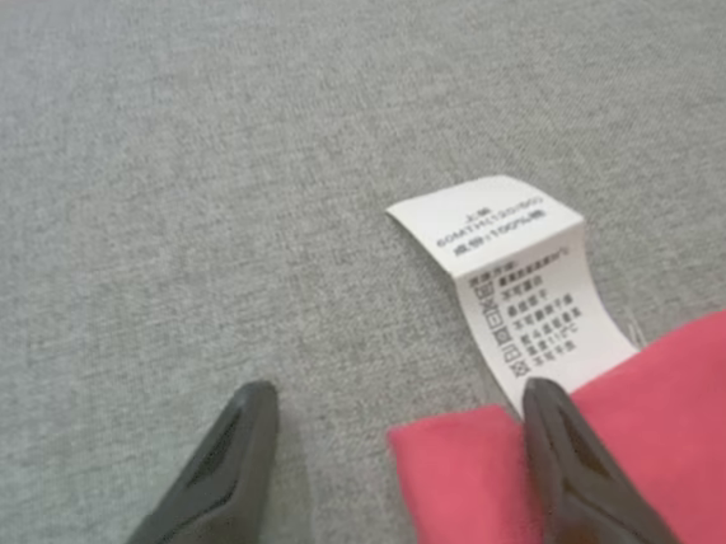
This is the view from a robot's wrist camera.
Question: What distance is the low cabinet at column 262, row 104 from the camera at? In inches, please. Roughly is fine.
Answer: I don't see any low cabinet in this image.

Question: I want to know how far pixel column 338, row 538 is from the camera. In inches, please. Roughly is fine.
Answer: Around 4 inches.

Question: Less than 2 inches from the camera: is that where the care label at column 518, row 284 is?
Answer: No

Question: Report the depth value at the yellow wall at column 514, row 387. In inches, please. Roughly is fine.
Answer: I can't tell, because I don't see any yellow wall.

